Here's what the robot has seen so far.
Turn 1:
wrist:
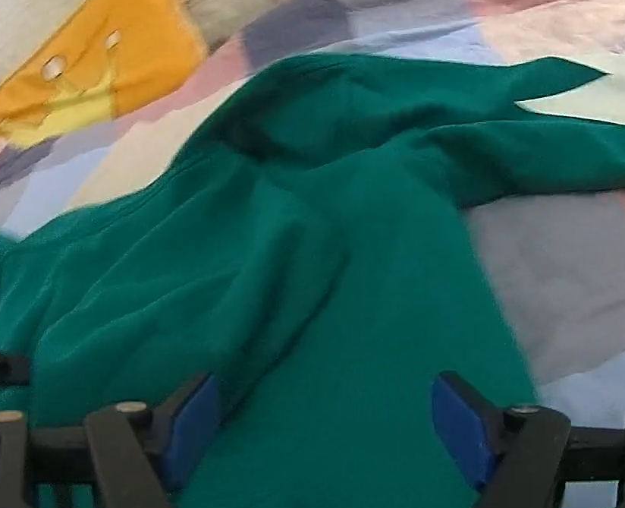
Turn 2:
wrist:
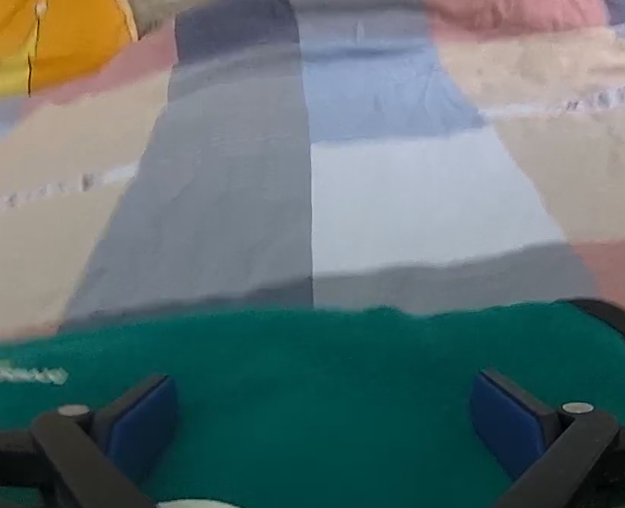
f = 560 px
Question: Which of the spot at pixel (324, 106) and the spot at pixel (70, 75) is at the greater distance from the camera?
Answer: The spot at pixel (70, 75)

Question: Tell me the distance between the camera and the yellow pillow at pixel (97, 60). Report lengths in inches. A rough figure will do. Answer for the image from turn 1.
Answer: 40 in

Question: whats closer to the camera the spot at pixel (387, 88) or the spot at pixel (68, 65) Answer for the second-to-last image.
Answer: The spot at pixel (387, 88)

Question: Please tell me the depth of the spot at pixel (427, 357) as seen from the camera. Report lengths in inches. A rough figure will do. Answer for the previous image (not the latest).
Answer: 10 in

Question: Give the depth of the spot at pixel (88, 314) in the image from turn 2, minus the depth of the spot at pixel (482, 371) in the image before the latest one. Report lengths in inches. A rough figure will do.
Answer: 3 in

